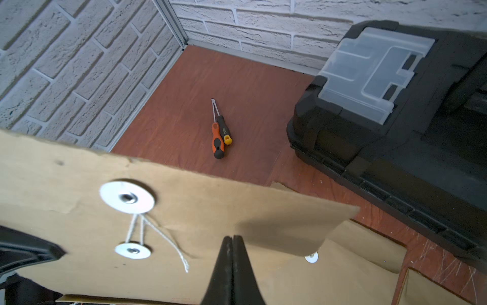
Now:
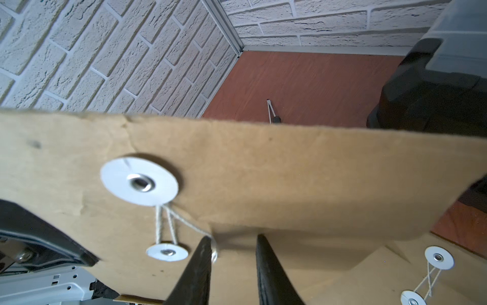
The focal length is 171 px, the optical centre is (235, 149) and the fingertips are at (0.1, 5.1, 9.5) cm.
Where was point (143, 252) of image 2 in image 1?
[111, 249]
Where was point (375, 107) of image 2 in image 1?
[292, 118]
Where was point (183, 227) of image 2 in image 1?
[150, 231]
